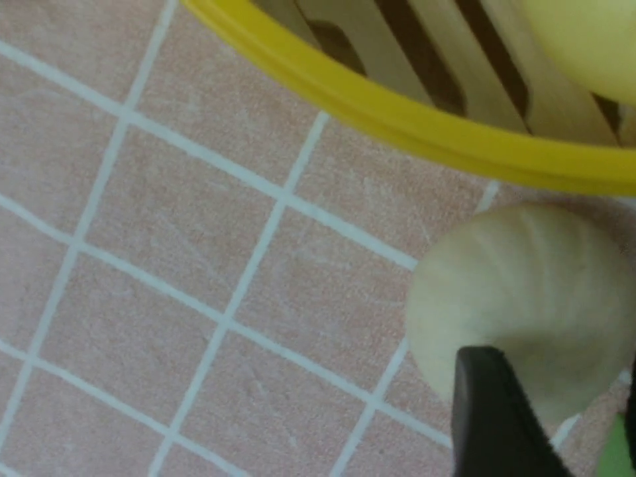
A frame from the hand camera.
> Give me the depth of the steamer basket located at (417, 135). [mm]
97 millimeters
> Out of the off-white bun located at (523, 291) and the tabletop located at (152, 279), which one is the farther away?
The tabletop
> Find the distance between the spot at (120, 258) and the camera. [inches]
6.5 inches
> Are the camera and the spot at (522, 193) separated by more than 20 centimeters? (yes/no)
No
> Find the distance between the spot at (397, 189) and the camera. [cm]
15.5 centimeters
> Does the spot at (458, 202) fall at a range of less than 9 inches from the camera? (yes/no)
Yes
